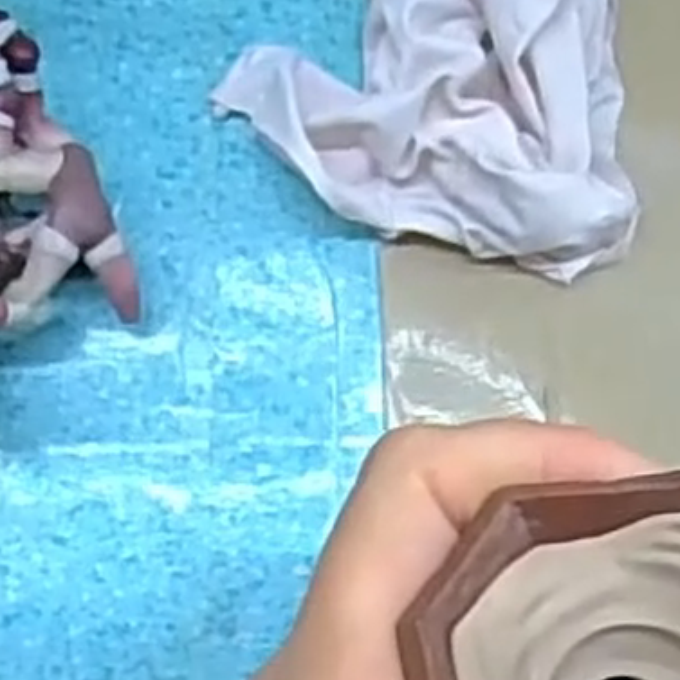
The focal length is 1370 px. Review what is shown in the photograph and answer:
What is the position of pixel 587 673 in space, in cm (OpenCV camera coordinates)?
(3.2, 4.3, 17.5)

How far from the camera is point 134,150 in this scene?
30.8 centimetres

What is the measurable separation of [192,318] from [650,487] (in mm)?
150

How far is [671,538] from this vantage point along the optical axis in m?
0.173

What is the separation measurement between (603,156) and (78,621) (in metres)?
0.153

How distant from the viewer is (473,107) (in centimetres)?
29.7

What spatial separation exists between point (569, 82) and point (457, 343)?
0.061 meters

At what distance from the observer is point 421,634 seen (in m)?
0.169

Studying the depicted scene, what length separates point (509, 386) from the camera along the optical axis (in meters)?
0.300

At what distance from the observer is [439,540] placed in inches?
6.99

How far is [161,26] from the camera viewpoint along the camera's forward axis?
31.5 cm

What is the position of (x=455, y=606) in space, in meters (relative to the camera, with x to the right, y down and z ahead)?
(0.015, 0.034, 0.172)

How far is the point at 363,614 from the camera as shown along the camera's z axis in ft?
0.561

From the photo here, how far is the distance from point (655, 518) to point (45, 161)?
5.82 inches

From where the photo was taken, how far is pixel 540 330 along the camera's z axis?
304 mm

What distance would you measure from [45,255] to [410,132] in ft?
0.265

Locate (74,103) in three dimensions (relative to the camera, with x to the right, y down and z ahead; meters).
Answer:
(-0.059, -0.053, 0.309)

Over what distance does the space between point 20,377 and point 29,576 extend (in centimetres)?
4.3
